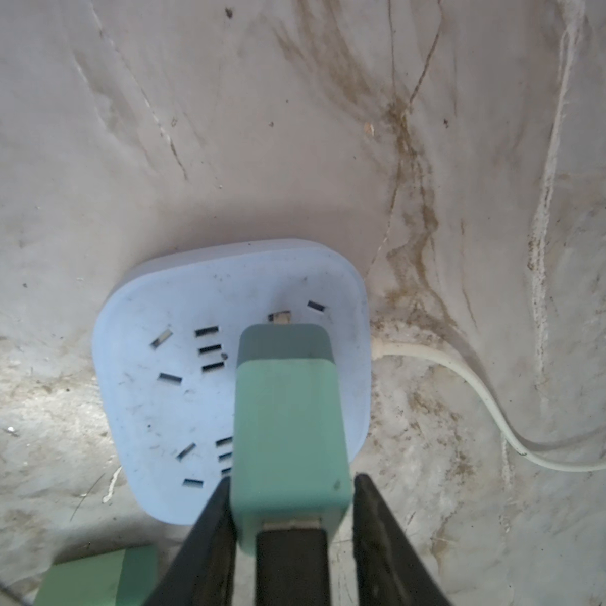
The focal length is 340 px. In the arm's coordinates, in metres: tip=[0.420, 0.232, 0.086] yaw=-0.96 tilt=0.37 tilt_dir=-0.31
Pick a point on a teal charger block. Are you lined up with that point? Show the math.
Teal charger block: at (289, 470)
Going straight down, the gripper lands at: (257, 382)
Gap right in the picture ≈ -0.007 m (as if seen from straight overhead; perspective puts the point's pixel right of the landing spot)
Gap up in the picture ≈ 0.022 m (as if seen from straight overhead; perspective puts the point's pixel below the landing spot)
Picture right, in the arm's axes = (cos(yaw), sin(yaw)) = (cos(-0.96), sin(-0.96)) = (0.574, -0.819)
Picture up, in the arm's axes = (-sin(yaw), cos(yaw)) = (0.819, 0.574)
Move = gap right · picture right + gap up · picture up = -0.007 · (0.574, -0.819) + 0.022 · (0.819, 0.574) = (0.014, 0.018) m
Target = tip + move = (0.420, 0.232) + (0.014, 0.018) = (0.434, 0.250) m
Distance to move = √(0.014² + 0.018²) = 0.023 m
Lined up (within 0.02 m)? 0.023 ≥ 0.02, so no
